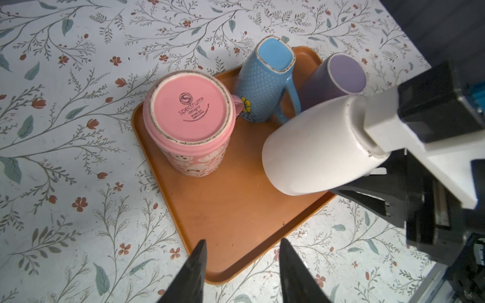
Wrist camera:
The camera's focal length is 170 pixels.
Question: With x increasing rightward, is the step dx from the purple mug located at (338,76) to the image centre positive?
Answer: no

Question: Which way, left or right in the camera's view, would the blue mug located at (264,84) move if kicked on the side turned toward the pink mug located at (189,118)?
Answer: right

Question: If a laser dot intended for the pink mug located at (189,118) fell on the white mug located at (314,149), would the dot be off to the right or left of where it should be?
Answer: right

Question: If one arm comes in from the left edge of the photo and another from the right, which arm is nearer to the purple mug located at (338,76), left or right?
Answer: right

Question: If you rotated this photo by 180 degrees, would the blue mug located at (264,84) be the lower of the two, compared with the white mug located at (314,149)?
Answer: yes

